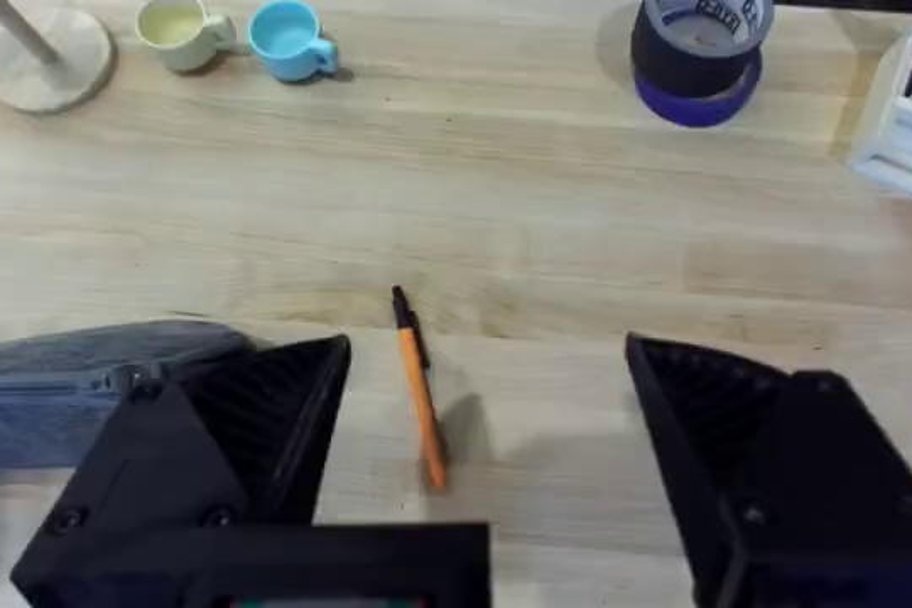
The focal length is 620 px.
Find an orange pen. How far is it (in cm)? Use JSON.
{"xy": [419, 387], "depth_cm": 42.7}
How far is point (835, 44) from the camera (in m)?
0.52
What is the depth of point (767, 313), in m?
0.45
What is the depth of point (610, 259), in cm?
46.4
